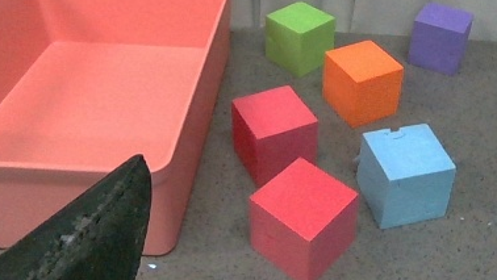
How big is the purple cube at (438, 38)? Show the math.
Actual size ≈ 7.8 cm
Opposite edges: (430, 68), (447, 7)
Size in the image = √((447 − 430)² + (68 − 7)²) = 63 px
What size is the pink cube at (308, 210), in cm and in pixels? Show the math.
Actual size ≈ 7.9 cm
Opposite edges: (270, 259), (334, 177)
Size in the image = √((334 − 270)² + (259 − 177)²) = 104 px
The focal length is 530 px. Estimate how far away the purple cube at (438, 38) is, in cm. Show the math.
Depth = focal length × actual size ÷ size in the image = 530 × 7.8 ÷ 63 = 65.6 cm
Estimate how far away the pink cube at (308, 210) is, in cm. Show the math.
Depth = focal length × actual size ÷ size in the image = 530 × 7.9 ÷ 104 = 40.3 cm
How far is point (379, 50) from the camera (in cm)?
57.2
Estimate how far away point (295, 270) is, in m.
0.390
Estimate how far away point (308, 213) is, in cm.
38.0
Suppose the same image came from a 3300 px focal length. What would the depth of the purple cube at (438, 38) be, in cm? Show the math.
Depth = focal length × actual size ÷ size in the image = 3300 × 7.8 ÷ 63 = 408.6 cm
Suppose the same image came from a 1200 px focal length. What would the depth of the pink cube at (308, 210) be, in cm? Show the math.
Depth = focal length × actual size ÷ size in the image = 1200 × 7.9 ÷ 104 = 91.2 cm
